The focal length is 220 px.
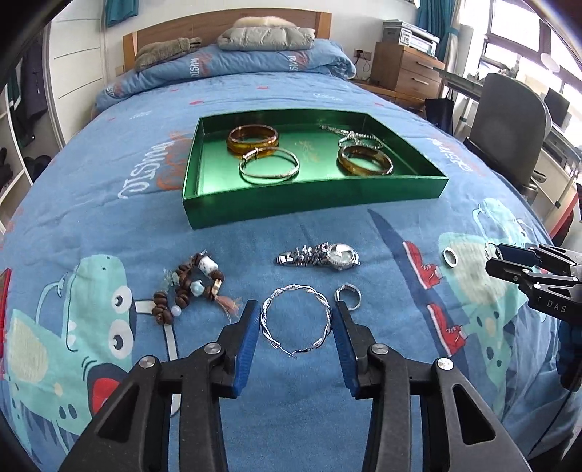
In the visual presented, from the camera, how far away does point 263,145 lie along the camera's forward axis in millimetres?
266

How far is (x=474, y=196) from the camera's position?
0.881 feet

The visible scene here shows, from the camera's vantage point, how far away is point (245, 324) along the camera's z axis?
0.294 feet

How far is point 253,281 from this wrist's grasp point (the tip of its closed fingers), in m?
0.046

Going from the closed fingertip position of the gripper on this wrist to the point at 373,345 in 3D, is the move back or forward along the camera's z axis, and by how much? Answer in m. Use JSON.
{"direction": "back", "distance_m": 0.056}

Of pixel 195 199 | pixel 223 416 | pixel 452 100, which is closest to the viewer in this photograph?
pixel 223 416

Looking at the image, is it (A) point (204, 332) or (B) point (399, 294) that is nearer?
(A) point (204, 332)

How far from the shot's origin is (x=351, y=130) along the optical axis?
353 mm

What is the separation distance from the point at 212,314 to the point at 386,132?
1.187 ft

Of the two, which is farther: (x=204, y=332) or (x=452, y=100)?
(x=452, y=100)

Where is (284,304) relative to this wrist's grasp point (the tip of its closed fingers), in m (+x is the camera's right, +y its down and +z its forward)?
(-0.008, 0.006, 0.023)

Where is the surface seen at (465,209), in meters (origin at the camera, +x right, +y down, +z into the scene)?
(0.235, -0.053, 0.243)

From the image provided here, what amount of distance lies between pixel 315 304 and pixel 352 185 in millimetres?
113

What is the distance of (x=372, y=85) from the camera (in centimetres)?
132.4

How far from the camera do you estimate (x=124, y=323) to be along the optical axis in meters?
0.128

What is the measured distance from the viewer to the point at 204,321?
14.1cm

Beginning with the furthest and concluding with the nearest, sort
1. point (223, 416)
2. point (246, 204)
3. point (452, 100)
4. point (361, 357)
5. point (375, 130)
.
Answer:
point (452, 100)
point (375, 130)
point (246, 204)
point (223, 416)
point (361, 357)

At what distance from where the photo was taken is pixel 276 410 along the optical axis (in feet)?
0.362

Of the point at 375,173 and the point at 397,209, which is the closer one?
the point at 397,209

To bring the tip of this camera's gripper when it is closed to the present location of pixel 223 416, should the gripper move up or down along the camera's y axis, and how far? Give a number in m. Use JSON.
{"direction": "down", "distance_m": 0.071}

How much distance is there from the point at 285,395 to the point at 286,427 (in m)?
0.022

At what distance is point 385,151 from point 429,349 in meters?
0.292

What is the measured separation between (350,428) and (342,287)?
10.2 centimetres

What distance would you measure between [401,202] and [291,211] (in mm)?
127

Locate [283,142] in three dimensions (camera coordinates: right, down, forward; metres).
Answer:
(-0.019, -0.150, 0.294)

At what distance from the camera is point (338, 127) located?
35.2 cm

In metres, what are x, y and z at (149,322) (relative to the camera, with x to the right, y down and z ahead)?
(-0.109, 0.056, 0.134)
